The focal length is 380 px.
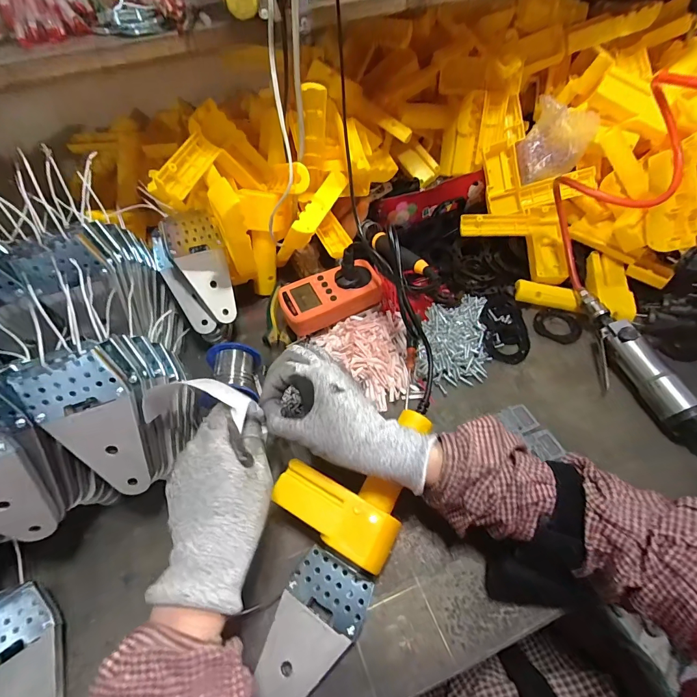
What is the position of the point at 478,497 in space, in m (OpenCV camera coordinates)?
(0.099, 0.114, 0.287)

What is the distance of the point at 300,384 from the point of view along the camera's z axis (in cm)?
32.0

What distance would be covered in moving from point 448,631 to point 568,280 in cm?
44.1

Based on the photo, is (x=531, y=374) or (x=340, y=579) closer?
(x=340, y=579)

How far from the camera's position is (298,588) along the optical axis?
32.4cm

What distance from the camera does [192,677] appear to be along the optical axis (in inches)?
8.63

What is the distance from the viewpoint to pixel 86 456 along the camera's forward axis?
1.016 feet

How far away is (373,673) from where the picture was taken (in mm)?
307

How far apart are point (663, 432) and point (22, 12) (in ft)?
2.425

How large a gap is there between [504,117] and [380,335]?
1.288ft

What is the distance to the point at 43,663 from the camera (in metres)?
0.306

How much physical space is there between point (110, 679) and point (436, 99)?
74.7 centimetres

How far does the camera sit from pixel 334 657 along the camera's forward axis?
29.9 centimetres

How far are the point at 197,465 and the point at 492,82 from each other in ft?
2.076

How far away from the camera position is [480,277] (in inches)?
20.93

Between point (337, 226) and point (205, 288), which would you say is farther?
point (337, 226)

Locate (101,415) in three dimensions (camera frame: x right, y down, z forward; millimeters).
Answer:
(-198, 54, 302)

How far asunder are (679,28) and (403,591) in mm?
773

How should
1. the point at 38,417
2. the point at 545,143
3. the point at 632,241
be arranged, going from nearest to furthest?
the point at 38,417 < the point at 632,241 < the point at 545,143

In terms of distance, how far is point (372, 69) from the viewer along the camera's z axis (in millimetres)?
561

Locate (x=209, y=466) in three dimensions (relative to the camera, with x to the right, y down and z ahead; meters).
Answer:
(-0.102, 0.086, 0.275)

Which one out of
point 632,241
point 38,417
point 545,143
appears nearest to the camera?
point 38,417

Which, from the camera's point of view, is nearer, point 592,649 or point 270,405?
point 270,405
